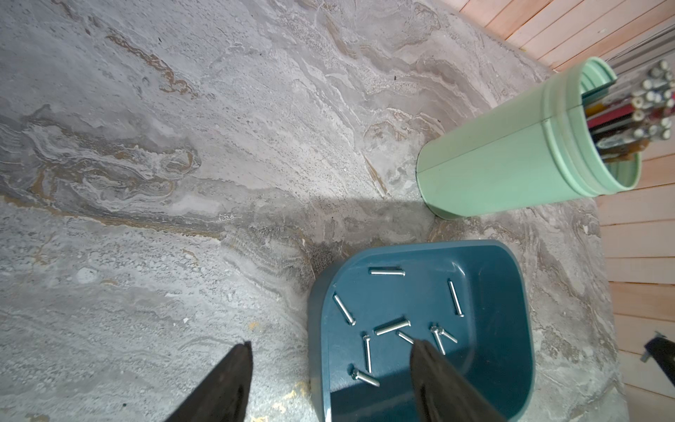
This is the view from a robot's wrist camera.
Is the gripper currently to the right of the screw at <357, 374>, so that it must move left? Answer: no
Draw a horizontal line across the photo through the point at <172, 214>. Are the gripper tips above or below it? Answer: below
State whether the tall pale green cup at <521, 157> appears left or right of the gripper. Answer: right
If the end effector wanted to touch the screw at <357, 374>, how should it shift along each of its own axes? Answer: right by 2.5 centimetres, down by 14.0 centimetres, forward by 7.5 centimetres
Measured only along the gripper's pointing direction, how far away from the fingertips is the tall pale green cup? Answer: 13.0 centimetres
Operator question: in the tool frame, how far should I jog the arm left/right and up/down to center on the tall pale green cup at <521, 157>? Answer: right by 15.6 centimetres, up by 4.1 centimetres
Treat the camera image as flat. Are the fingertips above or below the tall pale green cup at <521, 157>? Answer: below
